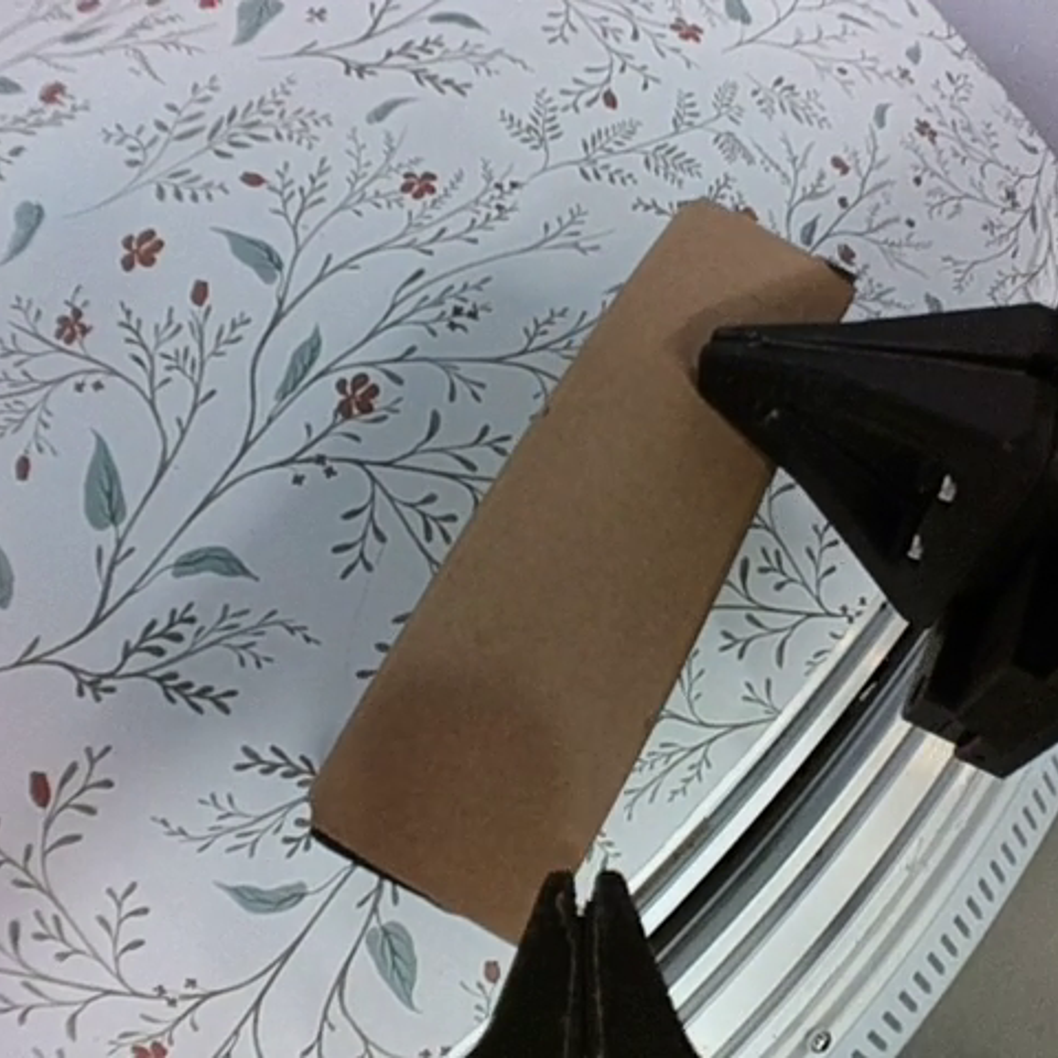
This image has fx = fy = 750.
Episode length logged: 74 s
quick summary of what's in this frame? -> Black gripper parts are over a flat brown rectangular object lying on a white surface printed with a leafy floral pattern, next to a ridged metallic edge.
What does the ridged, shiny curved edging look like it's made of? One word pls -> Metal
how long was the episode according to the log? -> The episode was logged at 74 seconds.
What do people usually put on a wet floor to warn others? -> A wet floor sign
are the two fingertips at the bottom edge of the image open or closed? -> Closed or nearly closed
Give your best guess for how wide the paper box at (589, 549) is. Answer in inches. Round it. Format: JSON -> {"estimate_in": 2}
